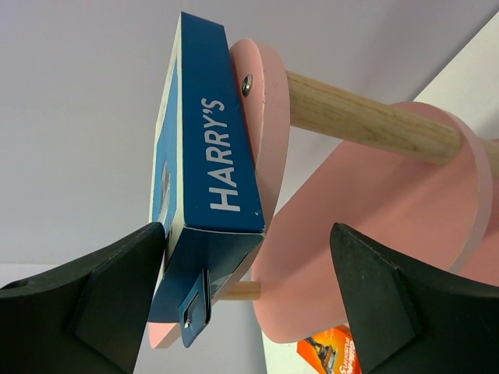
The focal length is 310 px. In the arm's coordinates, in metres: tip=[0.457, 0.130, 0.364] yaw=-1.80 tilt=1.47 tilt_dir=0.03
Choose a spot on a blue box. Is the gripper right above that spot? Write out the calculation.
Blue box: at (205, 199)
Going straight down, the gripper lands at: (241, 224)
Error right in the picture ~ 0.018 m (as if seen from straight overhead; perspective puts the point's pixel left of the landing spot)
Error up in the picture ~ 0.003 m
Picture right, in the arm's axes = (cos(yaw), sin(yaw)) = (cos(-1.80), sin(-1.80)) = (-0.227, -0.974)
Picture up, in the arm's axes = (-sin(yaw), cos(yaw)) = (0.974, -0.227)
Move = error right * picture right + error up * picture up = 0.018 * (-0.227, -0.974) + 0.003 * (0.974, -0.227) = (-0.001, -0.018) m
New position = tip + move = (0.457, 0.130) + (-0.001, -0.018) = (0.456, 0.112) m
Length of the move = sqrt((-0.001)**2 + (-0.018)**2) = 0.018 m
Lined up (within 0.02 m)? 0.018 < 0.02, so yes
